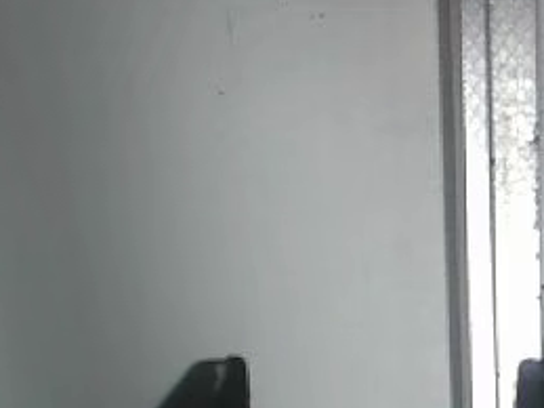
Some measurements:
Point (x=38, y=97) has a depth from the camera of 23.5 cm.
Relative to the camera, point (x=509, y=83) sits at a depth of 22.3 cm.
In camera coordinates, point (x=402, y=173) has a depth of 23.6 cm.
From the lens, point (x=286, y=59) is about 22.9 cm away.
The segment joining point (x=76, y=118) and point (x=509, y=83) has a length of 9.7 cm.
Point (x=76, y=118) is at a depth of 23.5 cm.
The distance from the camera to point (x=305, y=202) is 23.9 cm.
